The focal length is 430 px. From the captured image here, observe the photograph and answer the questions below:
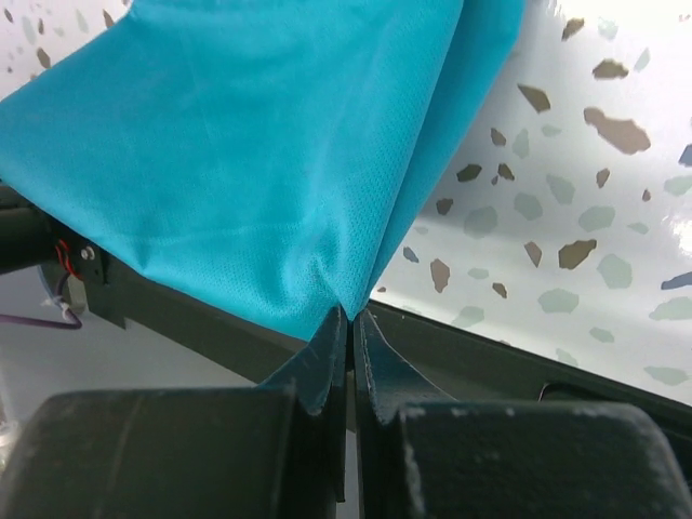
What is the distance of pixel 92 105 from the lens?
0.743ft

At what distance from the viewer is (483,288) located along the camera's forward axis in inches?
9.61

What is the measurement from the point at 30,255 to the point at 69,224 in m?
0.292

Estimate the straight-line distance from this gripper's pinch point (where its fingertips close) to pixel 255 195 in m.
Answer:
0.077

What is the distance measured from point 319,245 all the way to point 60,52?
0.377 metres

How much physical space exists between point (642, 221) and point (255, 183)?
0.180 m

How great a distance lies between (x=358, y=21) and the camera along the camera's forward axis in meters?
0.217

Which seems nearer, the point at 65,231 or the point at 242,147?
the point at 242,147

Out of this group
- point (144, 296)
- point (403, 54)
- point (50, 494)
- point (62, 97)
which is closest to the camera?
point (50, 494)

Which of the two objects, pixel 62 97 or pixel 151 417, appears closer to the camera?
pixel 151 417

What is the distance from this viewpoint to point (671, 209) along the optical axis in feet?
0.617

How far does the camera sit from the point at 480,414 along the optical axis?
0.032 metres

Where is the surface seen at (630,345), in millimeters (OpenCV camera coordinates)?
(141, 40, 214)

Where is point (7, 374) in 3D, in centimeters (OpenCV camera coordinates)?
(-57.1, 17.8, 69.0)

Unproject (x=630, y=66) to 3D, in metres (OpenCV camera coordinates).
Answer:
(0.118, -0.085, 0.180)

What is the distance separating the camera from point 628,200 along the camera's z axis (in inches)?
7.69

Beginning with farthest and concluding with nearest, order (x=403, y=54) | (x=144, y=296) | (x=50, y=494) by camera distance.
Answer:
(x=144, y=296) → (x=403, y=54) → (x=50, y=494)

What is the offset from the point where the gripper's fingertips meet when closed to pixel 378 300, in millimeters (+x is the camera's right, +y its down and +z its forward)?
(17, 4, 133)

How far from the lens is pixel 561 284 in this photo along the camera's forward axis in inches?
8.74

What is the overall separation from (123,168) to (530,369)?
24.3cm

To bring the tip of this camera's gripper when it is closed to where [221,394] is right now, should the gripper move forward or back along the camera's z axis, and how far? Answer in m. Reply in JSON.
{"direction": "back", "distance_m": 0.116}

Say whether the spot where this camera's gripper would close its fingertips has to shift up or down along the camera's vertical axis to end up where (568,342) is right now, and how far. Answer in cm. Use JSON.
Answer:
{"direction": "down", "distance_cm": 2.3}

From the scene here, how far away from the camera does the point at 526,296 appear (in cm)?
23.3

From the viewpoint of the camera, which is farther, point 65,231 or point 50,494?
point 65,231

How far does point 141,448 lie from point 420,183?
5.49 inches

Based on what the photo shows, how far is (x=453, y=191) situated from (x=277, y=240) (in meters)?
0.112

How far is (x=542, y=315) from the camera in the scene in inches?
9.14
